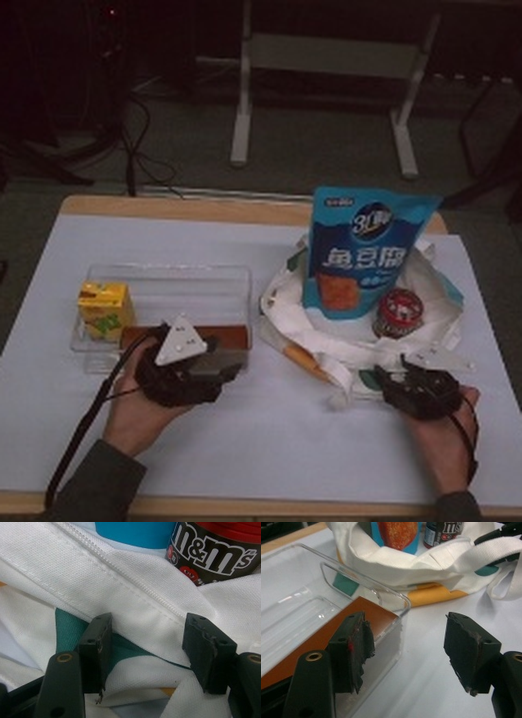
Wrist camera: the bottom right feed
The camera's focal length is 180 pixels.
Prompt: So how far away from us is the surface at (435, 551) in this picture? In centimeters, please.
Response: Close to 21.3 cm.

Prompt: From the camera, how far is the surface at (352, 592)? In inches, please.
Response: 9.5 in or so.

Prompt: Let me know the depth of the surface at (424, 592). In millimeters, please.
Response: Its depth is about 230 mm.

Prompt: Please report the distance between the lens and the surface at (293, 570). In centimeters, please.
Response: The surface at (293, 570) sits about 21.6 cm away.

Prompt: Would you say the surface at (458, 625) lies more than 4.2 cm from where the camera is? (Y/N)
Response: Y

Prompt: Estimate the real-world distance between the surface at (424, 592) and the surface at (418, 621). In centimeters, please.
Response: Approximately 3.9 cm.

